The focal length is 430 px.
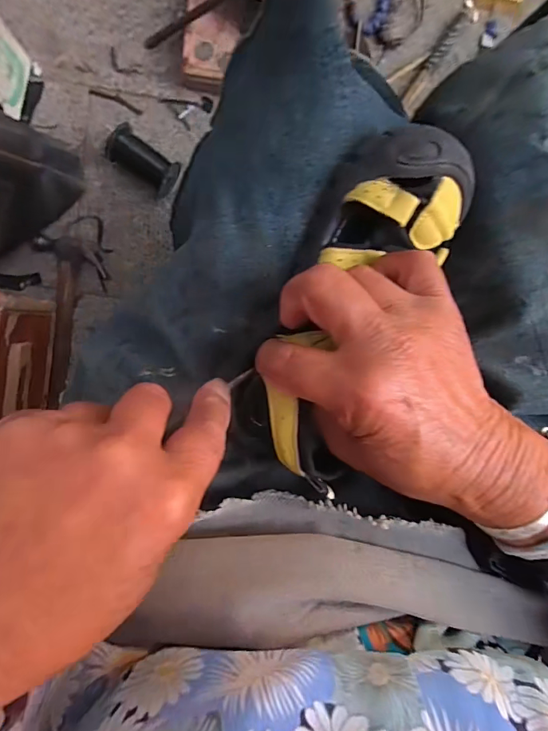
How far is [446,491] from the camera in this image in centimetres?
19.5

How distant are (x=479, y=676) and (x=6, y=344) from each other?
1.736ft

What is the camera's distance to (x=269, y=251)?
0.239 meters

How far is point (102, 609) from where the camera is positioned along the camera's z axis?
5.38 inches

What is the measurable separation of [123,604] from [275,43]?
278 mm

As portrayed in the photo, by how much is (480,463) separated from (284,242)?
0.485 feet

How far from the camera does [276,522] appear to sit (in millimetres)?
227

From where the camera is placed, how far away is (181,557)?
0.214 metres

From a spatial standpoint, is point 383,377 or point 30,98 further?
point 30,98

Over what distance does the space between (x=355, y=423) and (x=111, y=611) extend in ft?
0.376

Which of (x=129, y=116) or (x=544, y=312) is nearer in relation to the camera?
(x=544, y=312)

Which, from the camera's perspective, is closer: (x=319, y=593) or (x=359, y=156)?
(x=319, y=593)

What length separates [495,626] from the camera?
225 millimetres

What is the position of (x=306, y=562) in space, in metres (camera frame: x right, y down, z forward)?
(0.015, 0.095, 0.205)

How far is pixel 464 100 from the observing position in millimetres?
260

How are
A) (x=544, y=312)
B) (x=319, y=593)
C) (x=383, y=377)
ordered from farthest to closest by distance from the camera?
(x=544, y=312), (x=319, y=593), (x=383, y=377)

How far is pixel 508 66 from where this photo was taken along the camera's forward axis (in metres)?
0.251

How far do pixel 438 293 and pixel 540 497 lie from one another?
0.101 m

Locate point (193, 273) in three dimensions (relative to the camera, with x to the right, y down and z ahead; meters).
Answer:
(-0.048, -0.054, 0.249)

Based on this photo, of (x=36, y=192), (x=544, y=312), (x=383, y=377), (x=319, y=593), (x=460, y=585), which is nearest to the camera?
(x=383, y=377)

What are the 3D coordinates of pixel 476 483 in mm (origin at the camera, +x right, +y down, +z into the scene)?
(89, 52, 193)

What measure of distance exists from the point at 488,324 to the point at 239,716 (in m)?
0.230

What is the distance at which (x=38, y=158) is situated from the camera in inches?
21.05
